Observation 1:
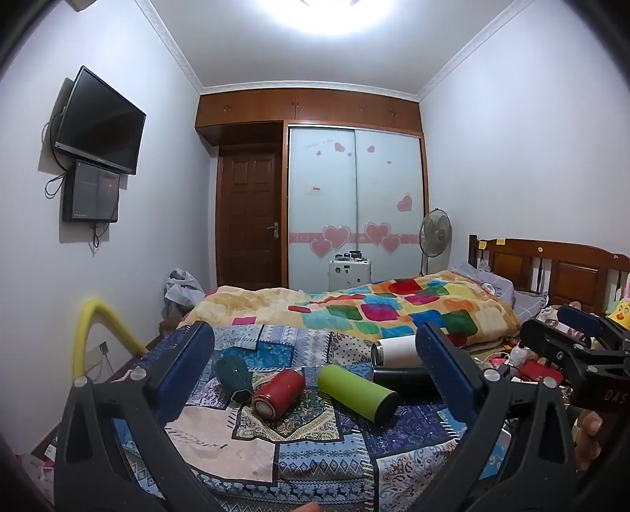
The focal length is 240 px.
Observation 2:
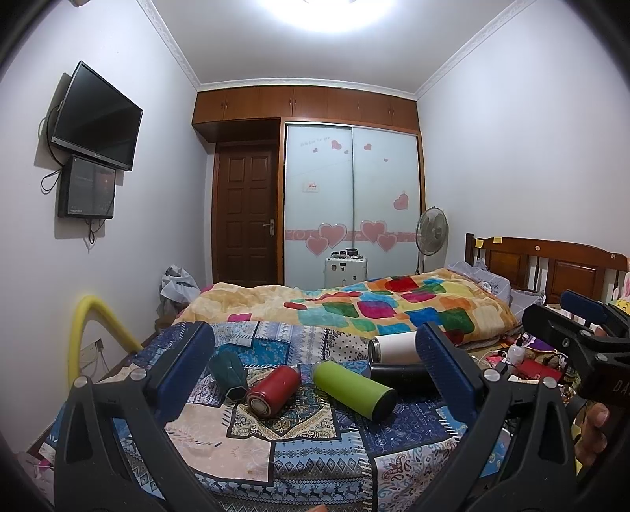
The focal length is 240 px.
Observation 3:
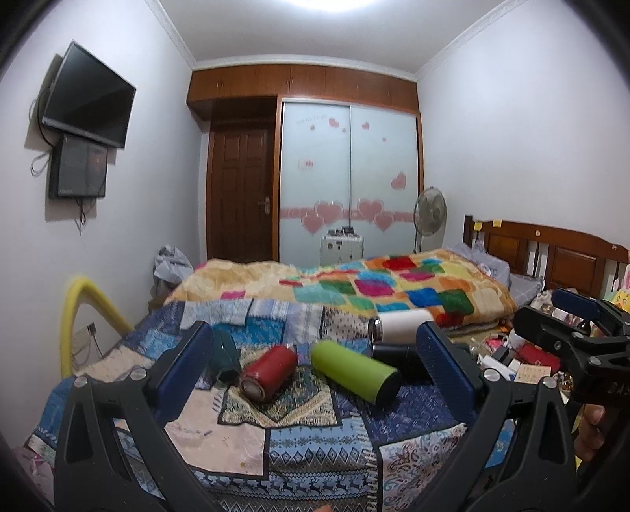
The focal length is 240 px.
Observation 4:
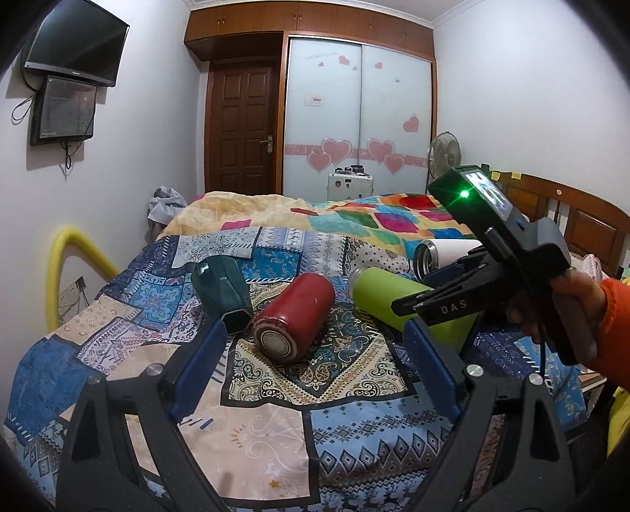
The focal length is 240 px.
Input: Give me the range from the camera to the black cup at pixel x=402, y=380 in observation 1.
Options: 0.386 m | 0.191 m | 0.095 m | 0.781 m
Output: 0.386 m
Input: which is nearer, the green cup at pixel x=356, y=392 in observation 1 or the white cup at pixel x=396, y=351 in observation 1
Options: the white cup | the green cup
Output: the green cup
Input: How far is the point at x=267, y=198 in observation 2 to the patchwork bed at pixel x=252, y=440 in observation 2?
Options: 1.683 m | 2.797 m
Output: 2.797 m
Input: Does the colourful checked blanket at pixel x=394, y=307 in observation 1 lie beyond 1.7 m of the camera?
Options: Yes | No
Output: No
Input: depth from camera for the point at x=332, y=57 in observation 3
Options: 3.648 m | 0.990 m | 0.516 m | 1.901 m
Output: 1.901 m
